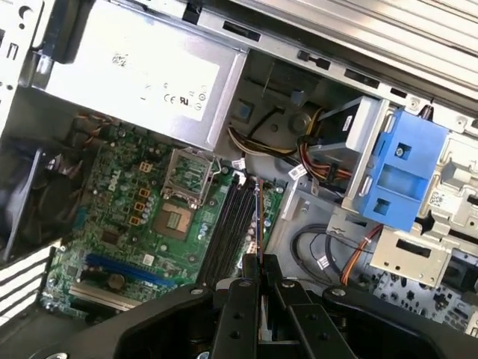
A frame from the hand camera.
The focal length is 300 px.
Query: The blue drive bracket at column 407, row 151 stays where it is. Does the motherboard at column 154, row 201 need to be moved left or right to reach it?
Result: Right.
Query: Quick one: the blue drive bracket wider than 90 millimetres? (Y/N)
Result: N.
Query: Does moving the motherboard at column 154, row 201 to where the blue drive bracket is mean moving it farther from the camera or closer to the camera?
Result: Closer.
